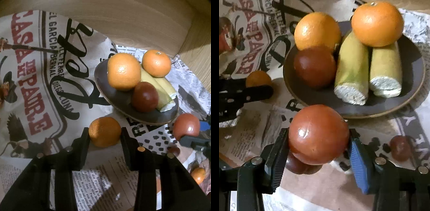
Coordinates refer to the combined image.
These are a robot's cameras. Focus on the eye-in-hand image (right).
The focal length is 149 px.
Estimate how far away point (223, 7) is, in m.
0.247
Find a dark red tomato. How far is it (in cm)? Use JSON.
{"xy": [314, 66], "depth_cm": 15.4}
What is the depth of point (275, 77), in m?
0.222
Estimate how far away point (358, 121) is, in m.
0.148
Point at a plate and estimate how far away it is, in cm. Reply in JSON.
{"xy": [412, 81], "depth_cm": 14.4}
